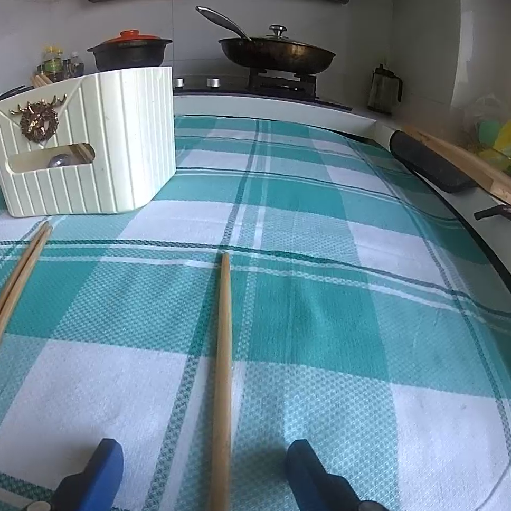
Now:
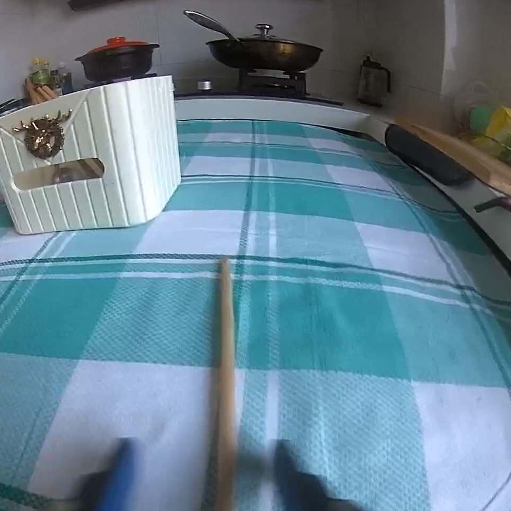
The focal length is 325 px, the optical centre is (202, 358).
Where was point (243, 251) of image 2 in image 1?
[226, 241]
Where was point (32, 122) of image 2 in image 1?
[28, 106]
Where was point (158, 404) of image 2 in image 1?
[118, 387]
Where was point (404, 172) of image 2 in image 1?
[406, 178]
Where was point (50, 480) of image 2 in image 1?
[5, 455]
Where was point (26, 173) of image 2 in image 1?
[21, 156]
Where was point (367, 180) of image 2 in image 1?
[366, 183]
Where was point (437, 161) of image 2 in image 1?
[440, 168]
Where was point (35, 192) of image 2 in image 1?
[28, 175]
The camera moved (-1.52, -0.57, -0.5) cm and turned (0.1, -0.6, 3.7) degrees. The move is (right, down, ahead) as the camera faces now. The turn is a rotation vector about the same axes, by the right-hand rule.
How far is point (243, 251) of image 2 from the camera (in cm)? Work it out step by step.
Same point in image 1: (226, 241)
Lens distortion: too large to triangulate
Depth: about 22.5 cm
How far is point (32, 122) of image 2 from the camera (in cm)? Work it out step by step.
Same point in image 1: (28, 106)
Lens distortion: too large to triangulate
Depth: about 17.9 cm
